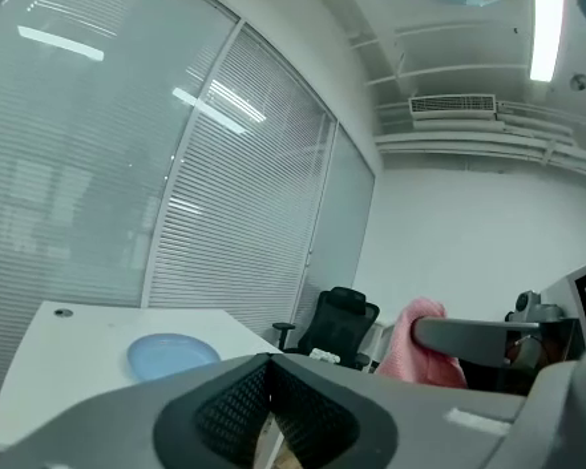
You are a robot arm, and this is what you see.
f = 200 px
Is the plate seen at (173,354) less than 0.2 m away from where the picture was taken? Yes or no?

no

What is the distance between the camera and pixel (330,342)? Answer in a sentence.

Pixel (330,342) lies at roughly 1.43 m from the camera.

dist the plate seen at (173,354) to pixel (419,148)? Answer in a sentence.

Going straight from the plate seen at (173,354) to pixel (419,148) covers 2.99 m.

